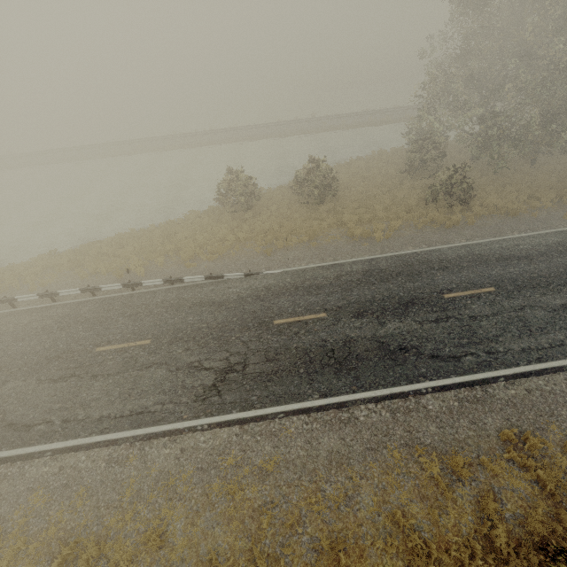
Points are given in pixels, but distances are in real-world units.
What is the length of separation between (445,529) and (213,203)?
22.6 meters

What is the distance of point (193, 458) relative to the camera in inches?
335

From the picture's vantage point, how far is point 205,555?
688cm

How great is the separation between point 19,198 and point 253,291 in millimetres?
32090

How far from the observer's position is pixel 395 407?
910 centimetres

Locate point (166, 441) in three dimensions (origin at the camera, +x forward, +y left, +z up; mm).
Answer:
(8914, 3663, -4972)

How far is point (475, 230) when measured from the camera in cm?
1620

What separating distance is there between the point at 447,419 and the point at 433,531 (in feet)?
9.66

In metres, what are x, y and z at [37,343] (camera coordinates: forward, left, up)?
(12.27, 10.64, -2.59)

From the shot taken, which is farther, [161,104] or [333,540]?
[161,104]

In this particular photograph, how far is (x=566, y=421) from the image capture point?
8.37 meters

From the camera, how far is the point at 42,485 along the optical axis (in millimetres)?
8344

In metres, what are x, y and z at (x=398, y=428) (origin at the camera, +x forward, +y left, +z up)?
(8.63, -3.49, -4.41)

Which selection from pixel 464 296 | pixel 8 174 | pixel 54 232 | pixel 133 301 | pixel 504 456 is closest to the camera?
pixel 504 456

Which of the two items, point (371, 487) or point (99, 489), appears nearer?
point (371, 487)

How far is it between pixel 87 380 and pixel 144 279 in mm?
6261

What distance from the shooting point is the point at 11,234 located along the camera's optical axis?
2273 cm

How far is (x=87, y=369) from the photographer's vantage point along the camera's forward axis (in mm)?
10977

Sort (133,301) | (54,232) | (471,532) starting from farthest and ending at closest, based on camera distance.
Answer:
(54,232)
(133,301)
(471,532)

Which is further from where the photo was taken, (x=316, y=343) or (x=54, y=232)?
(x=54, y=232)

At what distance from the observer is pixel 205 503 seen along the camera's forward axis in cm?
765
